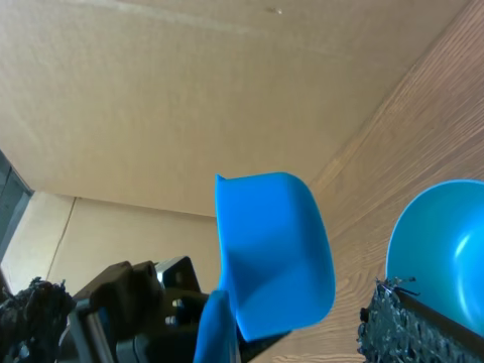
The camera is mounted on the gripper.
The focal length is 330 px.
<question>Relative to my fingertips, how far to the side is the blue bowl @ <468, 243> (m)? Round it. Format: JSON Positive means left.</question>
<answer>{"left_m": -0.23}</answer>
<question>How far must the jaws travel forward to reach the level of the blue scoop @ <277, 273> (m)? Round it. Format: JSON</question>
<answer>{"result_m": 0.04}</answer>
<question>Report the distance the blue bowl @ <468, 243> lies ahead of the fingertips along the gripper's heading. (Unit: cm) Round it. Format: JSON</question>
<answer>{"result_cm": 18}</answer>
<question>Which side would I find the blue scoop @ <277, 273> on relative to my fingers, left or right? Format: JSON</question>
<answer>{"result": "right"}</answer>
